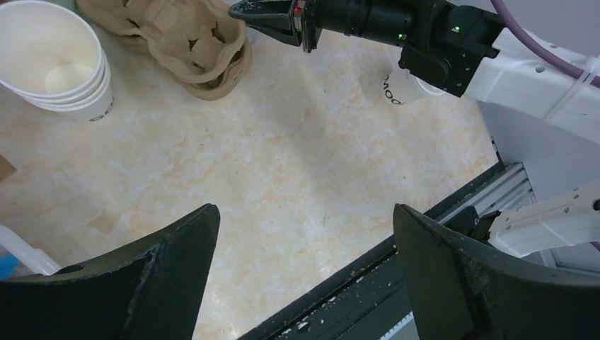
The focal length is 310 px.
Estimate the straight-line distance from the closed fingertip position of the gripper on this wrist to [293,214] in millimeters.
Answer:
374

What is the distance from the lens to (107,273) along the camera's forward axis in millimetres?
67

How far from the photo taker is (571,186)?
69.2 cm

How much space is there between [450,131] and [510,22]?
1.389ft

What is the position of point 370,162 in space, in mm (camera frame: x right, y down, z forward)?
(126, -15, 590)

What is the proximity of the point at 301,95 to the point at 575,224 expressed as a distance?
42.6 cm

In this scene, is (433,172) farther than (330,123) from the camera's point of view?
Yes

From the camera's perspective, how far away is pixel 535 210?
1.400ft

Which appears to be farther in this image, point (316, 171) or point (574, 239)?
point (316, 171)

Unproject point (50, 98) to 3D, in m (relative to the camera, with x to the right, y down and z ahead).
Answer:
(-0.227, -0.064, 0.269)

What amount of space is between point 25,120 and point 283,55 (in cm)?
38.0

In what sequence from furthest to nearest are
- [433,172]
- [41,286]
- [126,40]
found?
[433,172]
[126,40]
[41,286]

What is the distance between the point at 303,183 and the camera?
0.531 metres

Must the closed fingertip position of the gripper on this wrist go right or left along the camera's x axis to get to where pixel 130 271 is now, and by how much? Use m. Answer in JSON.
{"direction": "left", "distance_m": 0.043}

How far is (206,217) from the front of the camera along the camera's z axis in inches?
5.09

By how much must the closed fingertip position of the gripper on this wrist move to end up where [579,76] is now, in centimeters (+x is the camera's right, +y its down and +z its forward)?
(23.7, -10.0, 11.2)

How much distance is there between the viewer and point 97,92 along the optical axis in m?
0.317

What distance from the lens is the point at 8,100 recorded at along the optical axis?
0.383m

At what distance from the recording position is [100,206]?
411 millimetres

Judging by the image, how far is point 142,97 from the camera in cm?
44.4

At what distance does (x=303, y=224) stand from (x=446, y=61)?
33.2 cm

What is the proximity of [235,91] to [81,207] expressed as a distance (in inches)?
10.80

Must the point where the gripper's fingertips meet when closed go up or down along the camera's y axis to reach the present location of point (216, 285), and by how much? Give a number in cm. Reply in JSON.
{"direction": "down", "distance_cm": 15.5}

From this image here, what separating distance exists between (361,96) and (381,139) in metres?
0.093

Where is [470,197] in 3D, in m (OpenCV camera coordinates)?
(0.375, 0.061, 0.688)

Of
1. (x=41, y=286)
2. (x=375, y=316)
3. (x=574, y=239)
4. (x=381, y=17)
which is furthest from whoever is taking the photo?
(x=375, y=316)

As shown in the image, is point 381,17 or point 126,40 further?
point 126,40
